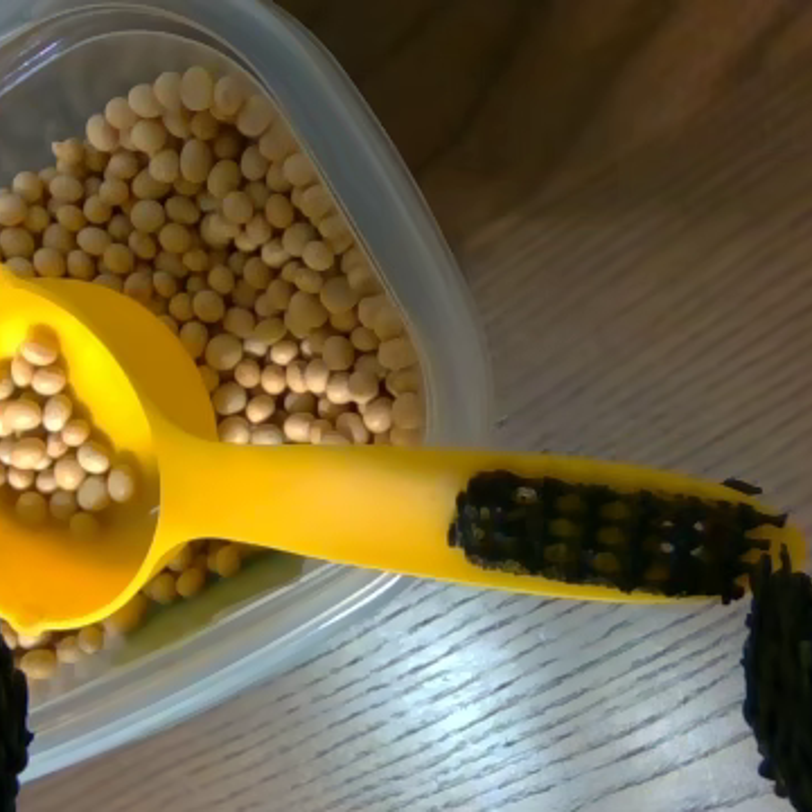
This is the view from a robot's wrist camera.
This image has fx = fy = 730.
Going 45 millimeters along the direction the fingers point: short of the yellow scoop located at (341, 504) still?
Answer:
No
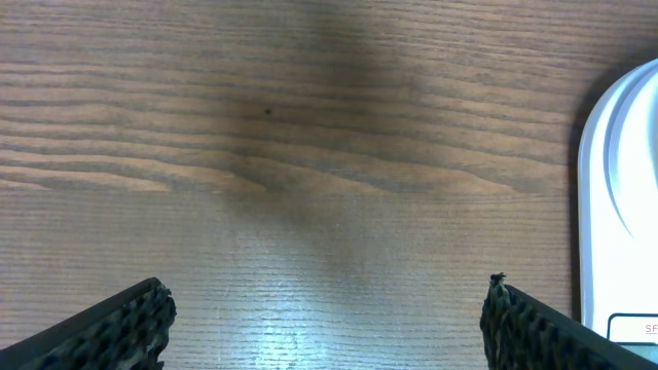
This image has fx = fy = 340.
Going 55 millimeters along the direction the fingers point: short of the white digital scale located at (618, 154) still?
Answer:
Yes
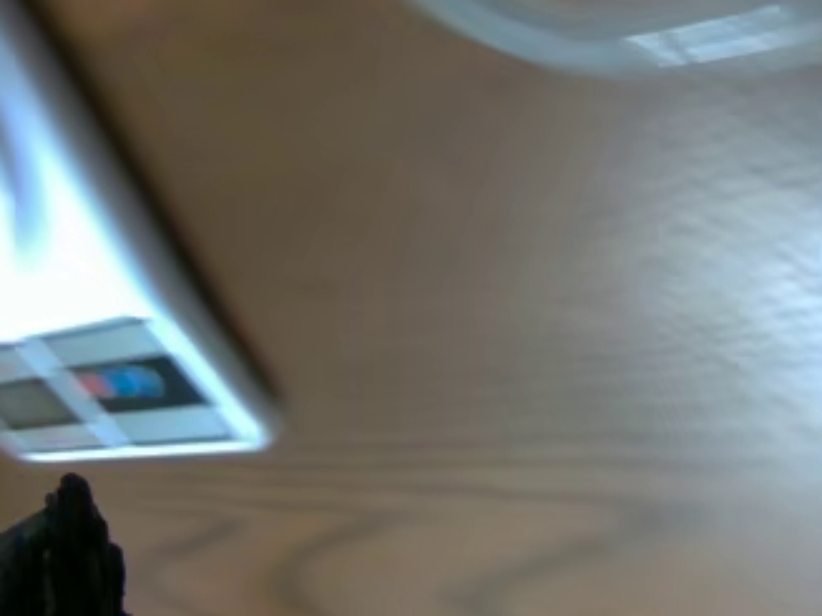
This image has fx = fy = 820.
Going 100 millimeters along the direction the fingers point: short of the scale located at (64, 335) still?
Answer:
Yes
